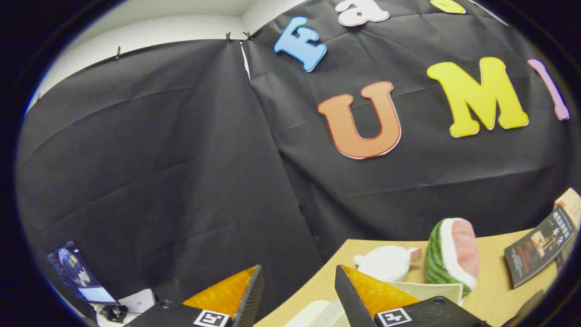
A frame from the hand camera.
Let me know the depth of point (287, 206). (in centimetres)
Roughly 93.8 centimetres.

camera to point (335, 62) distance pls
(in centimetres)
Roughly 72.7 centimetres.

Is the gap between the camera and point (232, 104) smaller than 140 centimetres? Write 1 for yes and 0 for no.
1

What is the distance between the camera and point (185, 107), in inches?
Roughly 31.2 inches.

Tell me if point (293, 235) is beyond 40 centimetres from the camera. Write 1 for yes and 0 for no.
1

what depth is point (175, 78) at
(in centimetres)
Roughly 75.8 centimetres.

